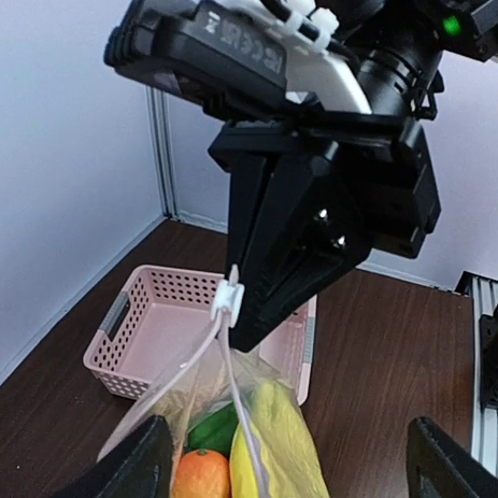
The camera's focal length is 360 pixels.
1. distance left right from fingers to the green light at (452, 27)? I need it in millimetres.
right by 88
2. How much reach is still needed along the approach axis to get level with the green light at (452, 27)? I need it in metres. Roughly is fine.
0.13
